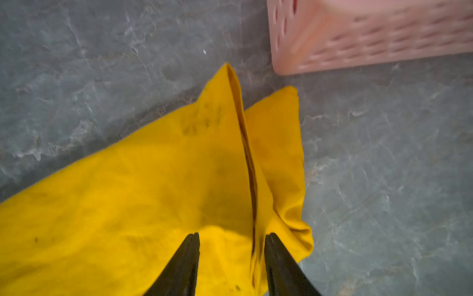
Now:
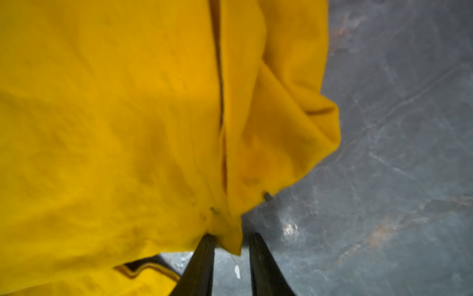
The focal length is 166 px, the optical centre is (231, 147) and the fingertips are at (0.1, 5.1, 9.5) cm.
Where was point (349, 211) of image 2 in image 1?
[323, 277]
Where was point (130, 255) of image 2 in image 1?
out of view
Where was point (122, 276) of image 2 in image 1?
out of view
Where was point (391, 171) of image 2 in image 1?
[347, 251]
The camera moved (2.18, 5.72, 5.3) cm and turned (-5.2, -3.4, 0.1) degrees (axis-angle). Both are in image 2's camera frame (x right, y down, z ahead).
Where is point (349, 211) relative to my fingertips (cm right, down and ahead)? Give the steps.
Same point in image 1: (323, 277)
Lens distortion: small, but non-square pixels can throw off triangulation
Depth by eye ≈ 9.2 cm
Right of the camera ≈ 6.5 cm
Down from the camera ≈ 3.3 cm
From the fingertips = (right, down, depth) - fingertips = (6.5, 3.3, 9.2) - (0.1, 5.1, 9.5) = (6.4, -1.8, -0.3) cm
Between the fingers? no
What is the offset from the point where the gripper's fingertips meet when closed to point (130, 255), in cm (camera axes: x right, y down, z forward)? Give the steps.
Same point in image 1: out of view, so can't triangulate
Depth by eye ≈ 9.2 cm
Right of the camera ≈ -5.6 cm
Down from the camera ≈ 5.6 cm
From the fingertips = (right, down, depth) - fingertips = (-5.6, 5.6, 9.2) - (0.1, 5.1, 9.5) = (-5.7, 0.5, -0.3) cm
Between the fingers? no
